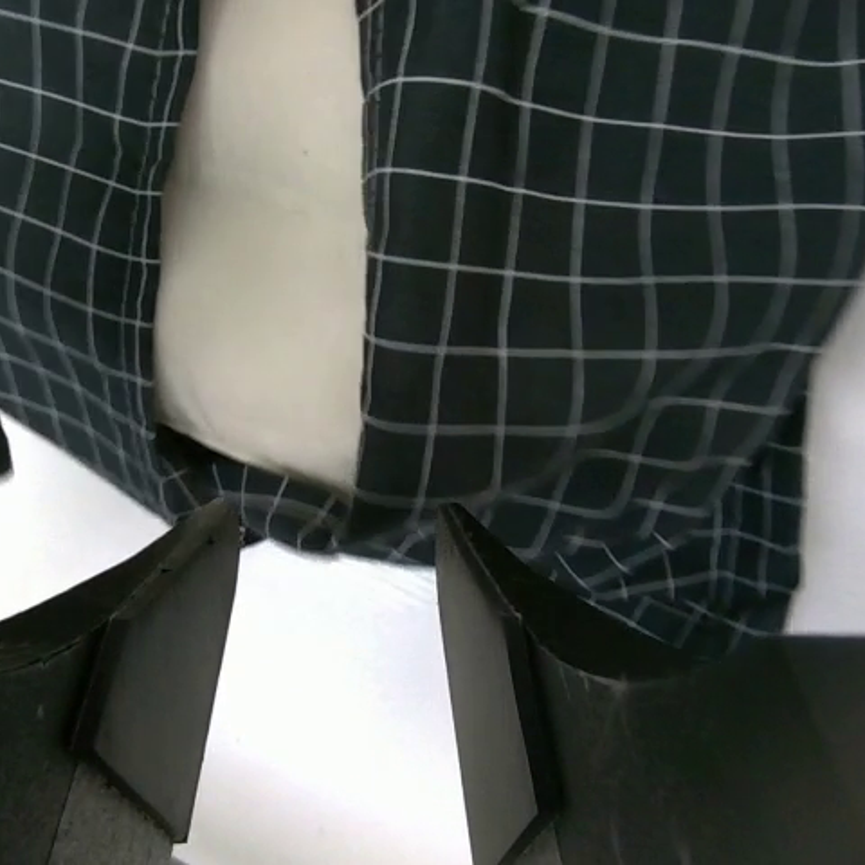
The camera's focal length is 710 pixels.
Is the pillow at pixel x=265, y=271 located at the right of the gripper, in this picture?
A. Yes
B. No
B
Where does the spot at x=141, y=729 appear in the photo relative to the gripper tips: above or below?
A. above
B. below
B
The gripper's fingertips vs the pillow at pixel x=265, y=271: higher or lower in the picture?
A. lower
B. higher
A
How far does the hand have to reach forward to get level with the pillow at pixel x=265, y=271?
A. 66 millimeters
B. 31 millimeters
A
